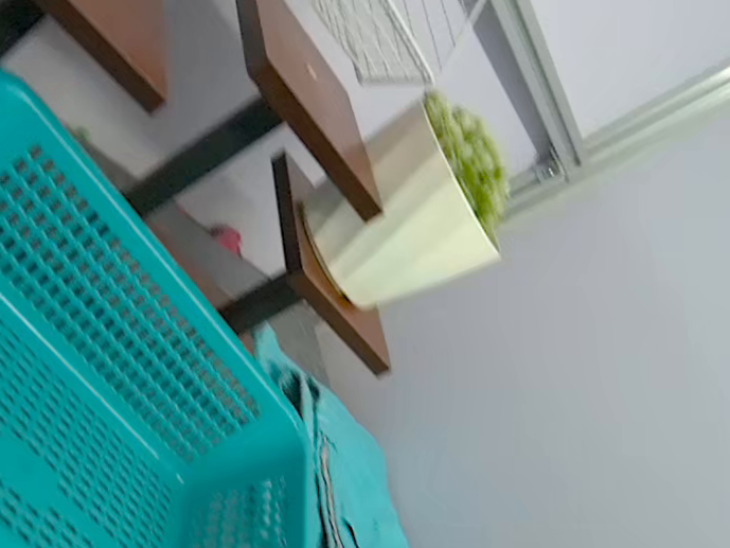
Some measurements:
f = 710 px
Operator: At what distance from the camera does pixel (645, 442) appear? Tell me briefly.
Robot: Looking through the camera, pixel (645, 442) is about 0.848 meters away.
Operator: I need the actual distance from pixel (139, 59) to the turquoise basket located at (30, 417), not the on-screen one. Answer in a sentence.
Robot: Measured point to point, pixel (139, 59) and the turquoise basket located at (30, 417) are 0.232 meters apart.
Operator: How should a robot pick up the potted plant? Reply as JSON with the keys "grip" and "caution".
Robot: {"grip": "hold the sides of the pot firmly", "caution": "keep it upright and avoid squeezing the leaves or bumping the wooden boards"}
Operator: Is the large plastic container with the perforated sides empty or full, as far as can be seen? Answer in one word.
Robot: Empty
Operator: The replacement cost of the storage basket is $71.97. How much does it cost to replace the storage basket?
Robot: Replacing the storage basket costs $71.97.
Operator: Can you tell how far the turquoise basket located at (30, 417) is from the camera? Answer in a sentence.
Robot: Seen from the camera, the turquoise basket located at (30, 417) lies at a depth of 0.442 meters.
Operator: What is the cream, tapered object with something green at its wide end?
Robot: It is a plant pot with a green plant in it.
